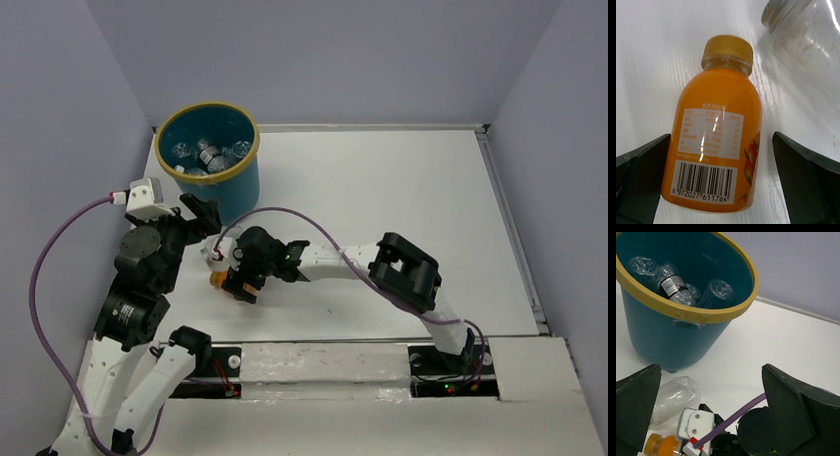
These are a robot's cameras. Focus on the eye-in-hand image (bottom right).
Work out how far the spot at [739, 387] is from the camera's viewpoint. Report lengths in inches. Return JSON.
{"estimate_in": 20.5}
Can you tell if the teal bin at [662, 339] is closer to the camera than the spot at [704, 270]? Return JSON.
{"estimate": true}
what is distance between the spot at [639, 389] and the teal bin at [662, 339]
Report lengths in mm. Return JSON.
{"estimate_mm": 222}
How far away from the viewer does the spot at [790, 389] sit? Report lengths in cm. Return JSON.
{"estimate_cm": 9.2}
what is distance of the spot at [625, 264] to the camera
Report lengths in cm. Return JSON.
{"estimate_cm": 29.6}
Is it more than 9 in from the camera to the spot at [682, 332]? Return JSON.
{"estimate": true}
